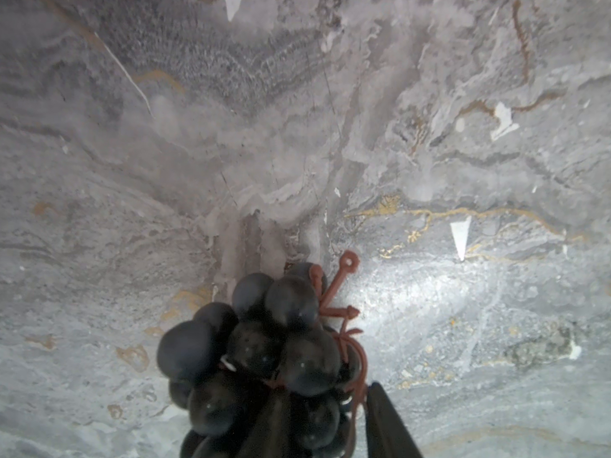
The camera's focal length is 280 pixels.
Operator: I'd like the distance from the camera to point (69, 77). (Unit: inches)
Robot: around 4.7 inches
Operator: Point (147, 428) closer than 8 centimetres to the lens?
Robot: no
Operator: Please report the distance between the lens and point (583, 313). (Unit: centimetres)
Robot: around 13.4 centimetres
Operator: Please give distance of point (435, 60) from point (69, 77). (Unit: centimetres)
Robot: around 14.5 centimetres
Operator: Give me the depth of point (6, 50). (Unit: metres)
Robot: around 0.118 metres
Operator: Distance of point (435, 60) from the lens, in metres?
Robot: around 0.113 metres
